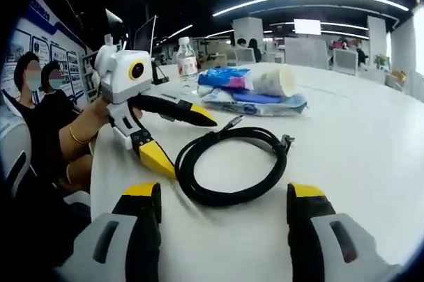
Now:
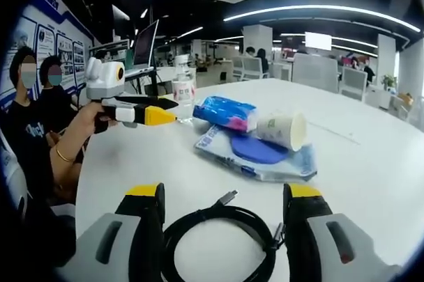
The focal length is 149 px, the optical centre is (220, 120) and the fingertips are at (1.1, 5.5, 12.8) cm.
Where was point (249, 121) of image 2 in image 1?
[246, 80]
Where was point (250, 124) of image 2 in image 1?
[247, 83]
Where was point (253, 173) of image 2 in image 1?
[254, 109]
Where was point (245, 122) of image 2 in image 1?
[242, 79]
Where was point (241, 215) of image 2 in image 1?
[249, 132]
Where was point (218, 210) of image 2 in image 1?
[229, 132]
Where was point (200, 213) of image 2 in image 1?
[215, 133]
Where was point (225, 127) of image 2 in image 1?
[226, 86]
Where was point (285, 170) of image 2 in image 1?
[280, 105]
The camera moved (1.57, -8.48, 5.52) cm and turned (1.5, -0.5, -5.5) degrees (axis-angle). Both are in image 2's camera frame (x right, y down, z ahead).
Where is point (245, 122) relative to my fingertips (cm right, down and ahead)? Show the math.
Same point in image 1: (242, 79)
Lens distortion: small
With the camera's turn undone = (242, 79) rotated by (-1.5, 0.5, 5.5) degrees = (247, 85)
Shift in y = 85 - 122 = -37 px
Pixels from centre = 85 - 120 = -35 px
Depth = (focal length * move down - pixels from centre * move ahead) / shift = (149 * (-8.48) - (-35) * 5.52) / (-37) = (-1263.52 - (-193.2)) / (-37) = -1070.32 / (-37) = 28.9 cm
Right of the camera = (x - centre x) * depth / focal length = (245 - 220) * 28.9 / 149 = 4.8 cm
Down from the camera = (y - centre y) * depth / focal length = (122 - 120) * 28.9 / 149 = 0.4 cm
From the fingertips = (right, down, depth) - fingertips = (4.8, 0.4, 28.9) - (1.1, 5.5, 12.8) = (3.7, -5.1, 16.1) cm
Between the fingers? no
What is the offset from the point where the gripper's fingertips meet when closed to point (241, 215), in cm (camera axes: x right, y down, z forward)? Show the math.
Same point in image 1: (249, 132)
Lens distortion: too large to triangulate
Depth: about 14.4 cm
Right of the camera: about 2.4 cm
Down from the camera: about 10.9 cm
From the fingertips = (right, down, depth) - fingertips = (2.4, 10.9, 14.4) - (1.1, 5.5, 12.8) = (1.3, 5.4, 1.6) cm
Between the fingers? no
